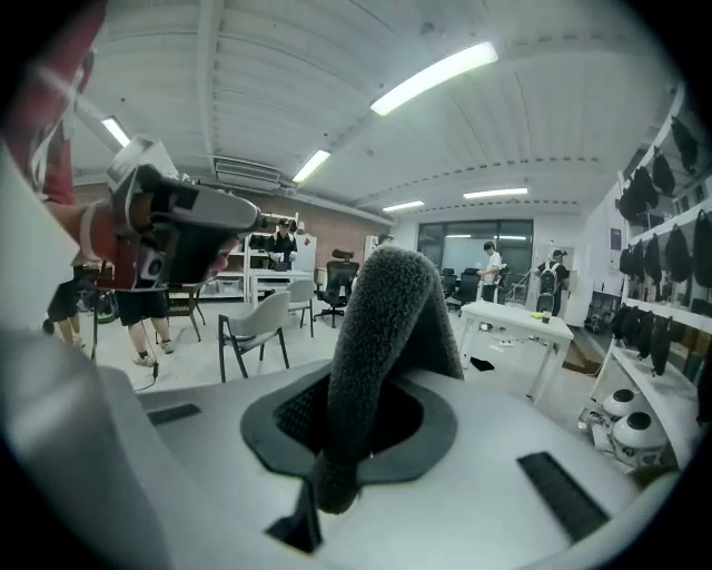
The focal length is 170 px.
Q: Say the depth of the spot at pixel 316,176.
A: 3.44 m
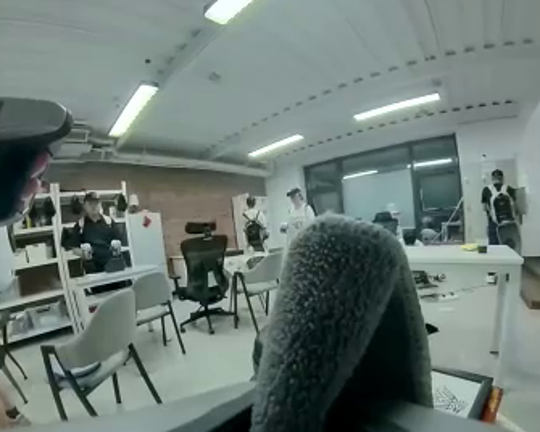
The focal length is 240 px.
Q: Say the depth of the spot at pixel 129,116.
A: 2.66 m
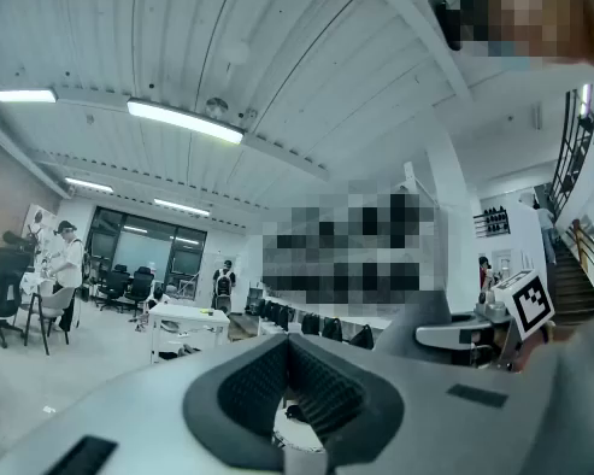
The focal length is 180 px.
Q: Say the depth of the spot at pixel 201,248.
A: 4.69 m
